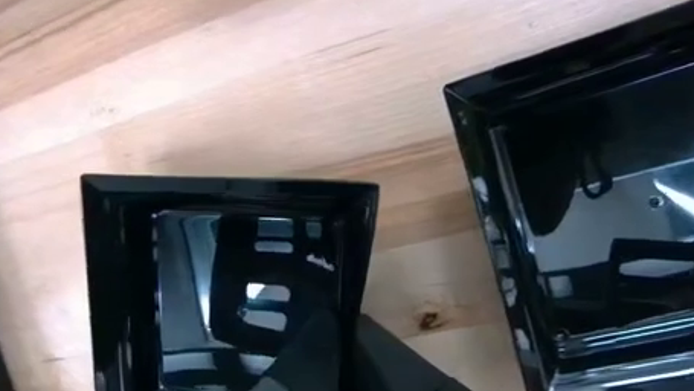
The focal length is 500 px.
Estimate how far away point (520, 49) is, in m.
0.086
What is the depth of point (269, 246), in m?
0.103
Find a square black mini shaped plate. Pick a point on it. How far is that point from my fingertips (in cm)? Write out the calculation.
Where the fingertips would meet: at (347, 339), depth ≈ 11.0 cm
Square black mini shaped plate: at (223, 255), depth ≈ 10.6 cm
Forward = object depth − fingertip depth = 10.6 − 11.0 = -0.4 cm
Right of the fingertips ≈ -2.7 cm
Down from the fingertips ≈ -1.8 cm
Distance = √(forward² + right² + down²) = √((-0.4)² + (-2.7)² + (-1.8)²) = 3.3 cm
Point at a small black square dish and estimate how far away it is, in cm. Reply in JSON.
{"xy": [623, 139], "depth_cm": 8.6}
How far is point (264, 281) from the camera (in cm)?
10.5
